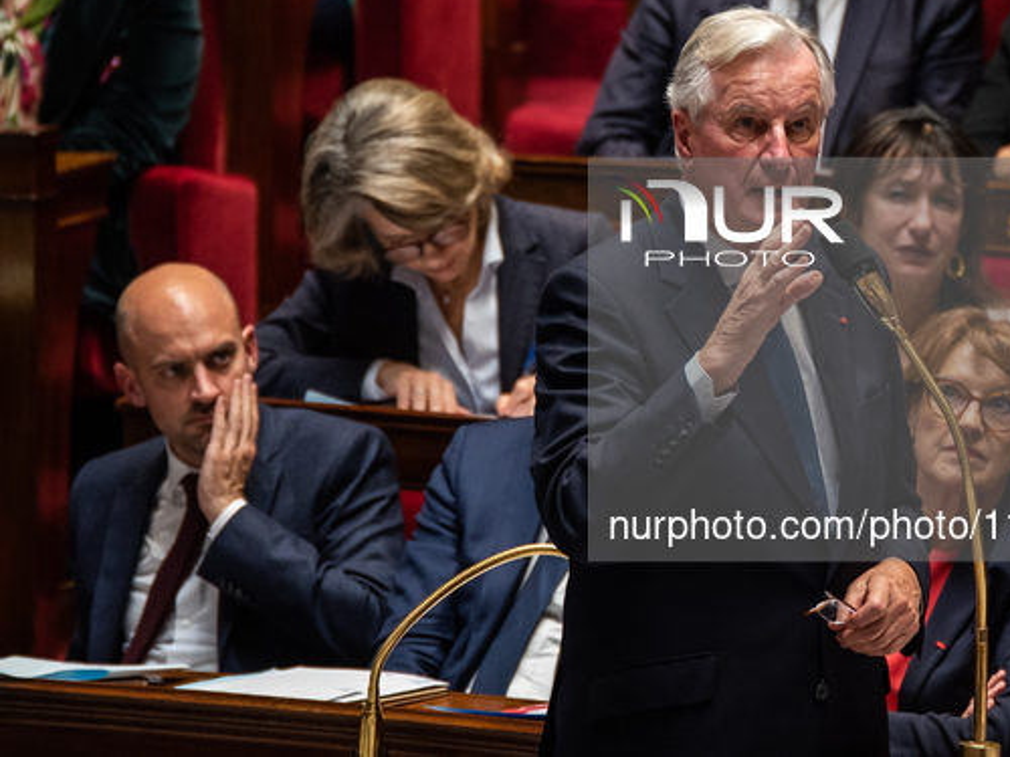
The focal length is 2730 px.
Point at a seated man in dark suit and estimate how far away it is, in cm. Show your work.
Position in the image: (225, 507)
Edges: (148, 273), (277, 665)
Span in the image = √((277 - 148)² + (665 - 273)²) = 413 px
True span ≈ 68.0 cm
Depth = focal length × true span / span in the image = 2730 × 68.0 / 413 = 449.5 cm
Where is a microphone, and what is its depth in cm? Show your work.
Position in the image: (885, 313)
Edges: (845, 221), (998, 749)
Span in the image = √((998 - 845)² + (749 - 221)²) = 550 px
True span ≈ 62.9 cm
Depth = focal length × true span / span in the image = 2730 × 62.9 / 550 = 312.2 cm
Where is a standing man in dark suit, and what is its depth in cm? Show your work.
Position in the image: (726, 445)
Edges: (720, 753), (738, 9)
Span in the image = √((738 - 720)² + (753 - 9)²) = 744 px
True span ≈ 86.1 cm
Depth = focal length × true span / span in the image = 2730 × 86.1 / 744 = 315.9 cm
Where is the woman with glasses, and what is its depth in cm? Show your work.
Position in the image: (415, 265)
Edges: (415, 87), (415, 406)
Span in the image = 406 - 87 = 319 px
True span ≈ 58.2 cm
Depth = focal length × true span / span in the image = 2730 × 58.2 / 319 = 498.1 cm
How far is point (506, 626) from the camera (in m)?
4.249
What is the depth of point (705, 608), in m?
3.155
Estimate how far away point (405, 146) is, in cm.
489.0
